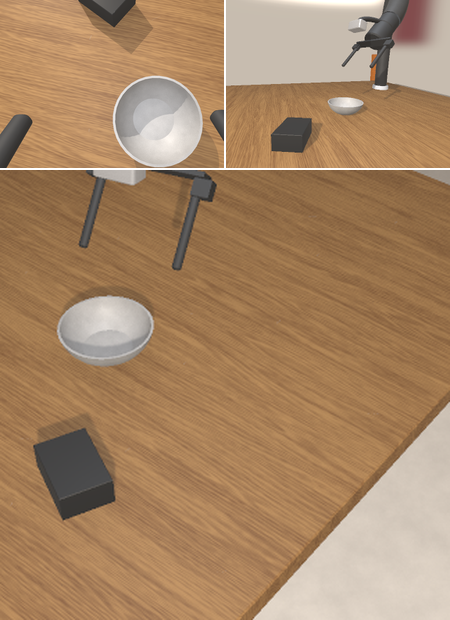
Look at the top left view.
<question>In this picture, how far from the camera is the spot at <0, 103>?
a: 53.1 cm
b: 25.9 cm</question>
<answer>b</answer>
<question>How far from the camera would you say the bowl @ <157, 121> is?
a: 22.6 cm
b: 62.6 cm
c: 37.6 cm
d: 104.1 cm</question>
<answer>a</answer>
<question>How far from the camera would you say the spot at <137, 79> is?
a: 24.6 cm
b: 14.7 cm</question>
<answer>a</answer>
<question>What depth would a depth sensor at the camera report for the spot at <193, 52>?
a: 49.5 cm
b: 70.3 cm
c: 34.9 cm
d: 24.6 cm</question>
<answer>d</answer>
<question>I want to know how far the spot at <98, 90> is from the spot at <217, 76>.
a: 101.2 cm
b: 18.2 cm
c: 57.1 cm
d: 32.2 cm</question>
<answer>b</answer>
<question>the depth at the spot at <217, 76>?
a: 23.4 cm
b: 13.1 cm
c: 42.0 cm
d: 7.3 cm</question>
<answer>a</answer>
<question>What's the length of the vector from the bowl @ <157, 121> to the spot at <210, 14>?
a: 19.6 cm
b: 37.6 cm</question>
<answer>a</answer>
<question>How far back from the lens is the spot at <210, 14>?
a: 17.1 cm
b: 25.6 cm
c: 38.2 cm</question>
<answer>b</answer>
